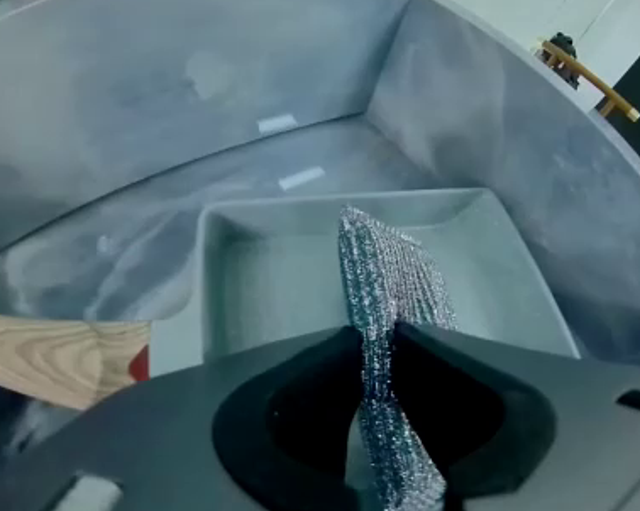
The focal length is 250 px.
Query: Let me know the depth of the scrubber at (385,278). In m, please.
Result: About 0.108 m.
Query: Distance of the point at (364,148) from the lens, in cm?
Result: About 21.7 cm.
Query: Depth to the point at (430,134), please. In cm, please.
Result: About 18.5 cm.
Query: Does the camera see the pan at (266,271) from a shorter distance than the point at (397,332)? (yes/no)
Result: No.
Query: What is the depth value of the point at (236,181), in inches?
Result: About 7.2 in.
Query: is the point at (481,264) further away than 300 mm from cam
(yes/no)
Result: No.
